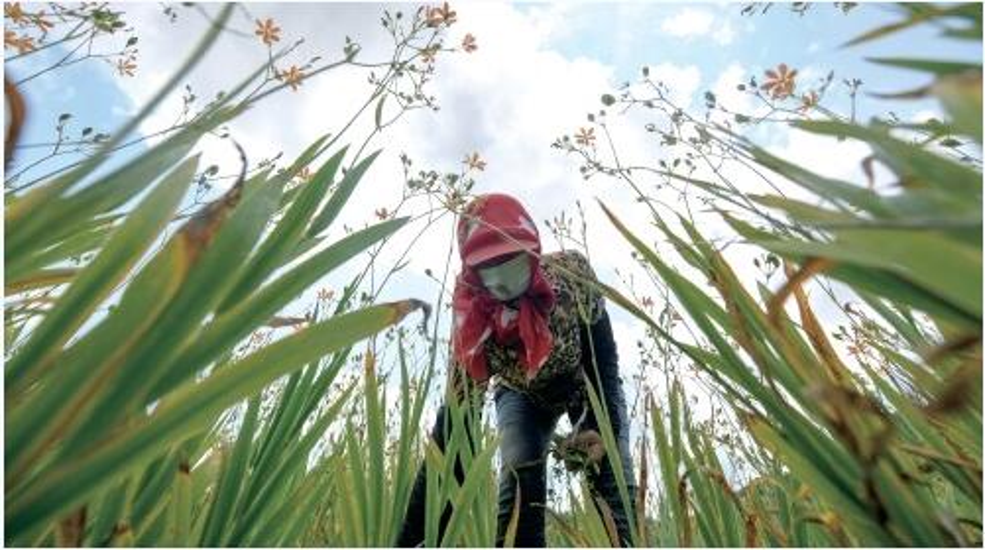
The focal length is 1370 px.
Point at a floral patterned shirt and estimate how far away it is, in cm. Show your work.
Location: (563, 330)
Opposite edges: (518, 389), (590, 266)
Size in the image = √((590 − 518)² + (389 − 266)²) = 143 px
Physical size ≈ 36.0 cm
Depth = focal length × physical size ÷ size in the image = 1370 × 36.0 ÷ 143 = 344.9 cm
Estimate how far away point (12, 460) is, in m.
1.487
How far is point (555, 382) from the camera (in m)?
3.502
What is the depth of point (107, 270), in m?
1.518
